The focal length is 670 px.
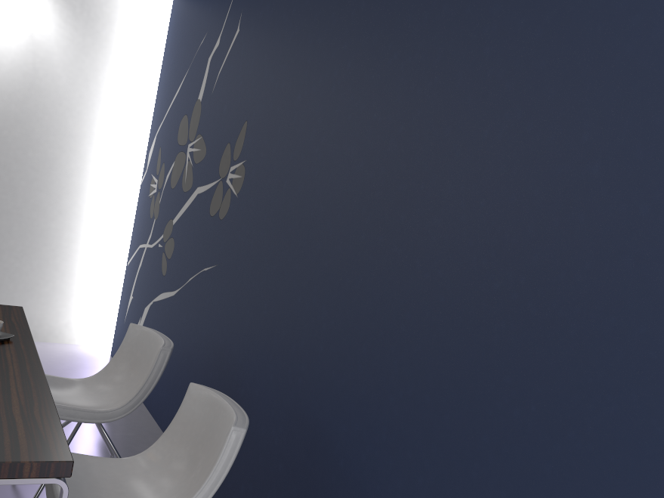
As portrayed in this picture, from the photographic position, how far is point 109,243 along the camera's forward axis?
611 centimetres

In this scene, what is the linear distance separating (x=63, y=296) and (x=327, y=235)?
13.2 feet

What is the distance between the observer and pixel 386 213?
241 centimetres

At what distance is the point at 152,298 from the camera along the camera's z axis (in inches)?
197

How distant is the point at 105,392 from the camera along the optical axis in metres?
3.39

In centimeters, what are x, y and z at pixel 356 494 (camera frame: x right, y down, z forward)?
(8, 85, 232)

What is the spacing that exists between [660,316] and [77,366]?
4903 mm

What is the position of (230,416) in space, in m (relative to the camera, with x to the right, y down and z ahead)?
(-0.37, 0.60, 2.41)

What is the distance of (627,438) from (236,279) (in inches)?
96.0

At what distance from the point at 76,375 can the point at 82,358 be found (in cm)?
51

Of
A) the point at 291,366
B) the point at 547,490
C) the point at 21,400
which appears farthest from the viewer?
the point at 291,366

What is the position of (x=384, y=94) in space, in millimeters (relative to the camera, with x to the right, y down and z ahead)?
(200, -584, 2543)

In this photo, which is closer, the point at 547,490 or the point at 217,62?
the point at 547,490

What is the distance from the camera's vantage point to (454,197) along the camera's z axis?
2.09 meters

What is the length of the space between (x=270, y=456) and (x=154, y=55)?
14.2 ft

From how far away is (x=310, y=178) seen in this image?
299cm

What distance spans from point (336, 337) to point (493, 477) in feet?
3.13

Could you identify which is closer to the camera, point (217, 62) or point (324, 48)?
point (324, 48)

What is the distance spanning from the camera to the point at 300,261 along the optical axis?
9.71 feet

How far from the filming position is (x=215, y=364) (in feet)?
12.0

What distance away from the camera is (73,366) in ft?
17.7

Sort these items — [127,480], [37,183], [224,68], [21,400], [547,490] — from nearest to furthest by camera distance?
1. [547,490]
2. [21,400]
3. [127,480]
4. [224,68]
5. [37,183]

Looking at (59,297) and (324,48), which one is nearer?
(324,48)
